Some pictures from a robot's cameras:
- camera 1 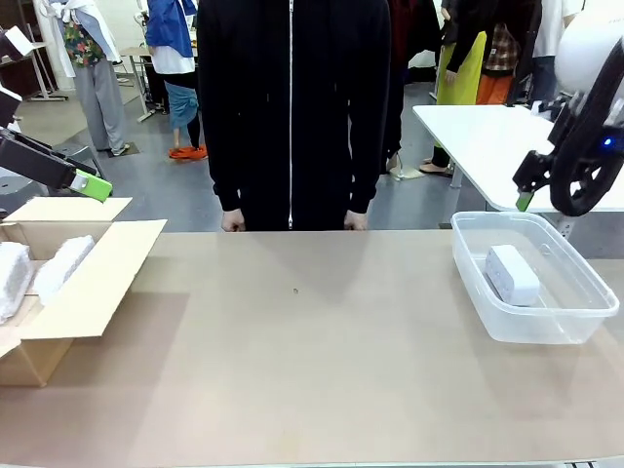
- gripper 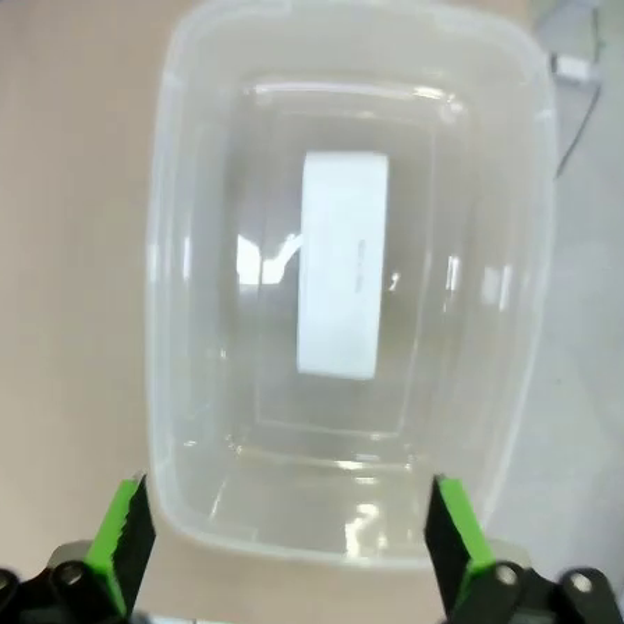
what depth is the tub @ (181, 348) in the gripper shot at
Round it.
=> The distance from the camera to the tub @ (181, 348) in the gripper shot comes out to 0.30 metres.
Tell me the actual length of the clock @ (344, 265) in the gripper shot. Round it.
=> Physically, the clock @ (344, 265) in the gripper shot is about 0.13 metres in length.
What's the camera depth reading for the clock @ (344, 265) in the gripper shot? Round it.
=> The clock @ (344, 265) in the gripper shot appears at a camera distance of 0.28 metres.
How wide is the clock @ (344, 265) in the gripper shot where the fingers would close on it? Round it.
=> The width of the clock @ (344, 265) in the gripper shot is 0.05 metres.
